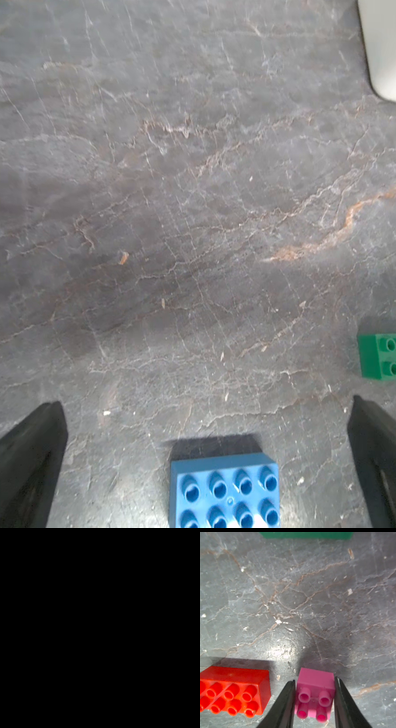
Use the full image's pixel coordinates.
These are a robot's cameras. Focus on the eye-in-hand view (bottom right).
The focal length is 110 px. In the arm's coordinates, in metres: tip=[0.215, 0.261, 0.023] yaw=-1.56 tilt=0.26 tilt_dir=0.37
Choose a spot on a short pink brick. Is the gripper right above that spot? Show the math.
Short pink brick: at (316, 701)
Where the gripper would land: (318, 690)
Error right in the picture ≈ -0.001 m
Error up in the picture ≈ -0.002 m
Picture right, in the arm's axes = (cos(yaw), sin(yaw)) = (cos(-1.56), sin(-1.56)) = (0.011, -1.000)
Picture up, in the arm's axes = (-sin(yaw), cos(yaw)) = (1.000, 0.011)
Move = error right × picture right + error up × picture up = -0.001 × (0.011, -1.000) + (-0.002) × (1.000, 0.011) = (-0.002, 0.001) m
New position = tip + move = (0.215, 0.261) + (-0.002, 0.001) = (0.213, 0.262) m
Distance to move = √((-0.002)² + 0.001²) = 0.002 m
Lined up (within 0.02 m)? 0.002 < 0.02, so yes
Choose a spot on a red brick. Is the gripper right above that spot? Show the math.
Red brick: at (231, 691)
Where the gripper would land: (318, 690)
Error right in the picture ≈ -0.073 m
Error up in the picture ≈ 0.000 m
Picture right, in the arm's axes = (cos(yaw), sin(yaw)) = (cos(-1.56), sin(-1.56)) = (0.011, -1.000)
Picture up, in the arm's axes = (-sin(yaw), cos(yaw)) = (1.000, 0.011)
Move = error right × picture right + error up × picture up = -0.073 × (0.011, -1.000) + 0.000 × (1.000, 0.011) = (-0.001, 0.073) m
New position = tip + move = (0.215, 0.261) + (-0.001, 0.073) = (0.214, 0.334) m
Distance to move = √((-0.001)² + 0.073²) = 0.073 m
Lined up (within 0.02 m)? 0.073 ≥ 0.02, so no
